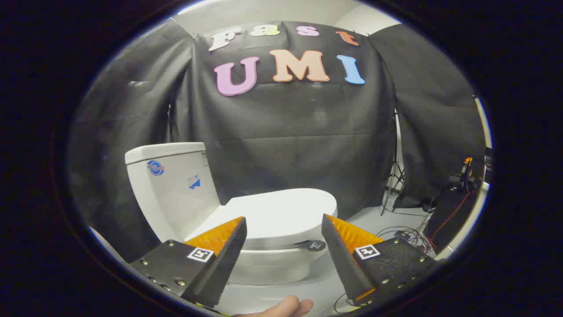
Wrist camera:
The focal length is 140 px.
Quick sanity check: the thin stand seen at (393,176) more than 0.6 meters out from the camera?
Yes.

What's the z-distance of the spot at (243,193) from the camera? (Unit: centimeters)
84.1 centimeters.

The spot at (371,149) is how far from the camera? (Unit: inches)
31.2 inches.

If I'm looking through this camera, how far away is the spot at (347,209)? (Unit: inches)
34.3 inches.

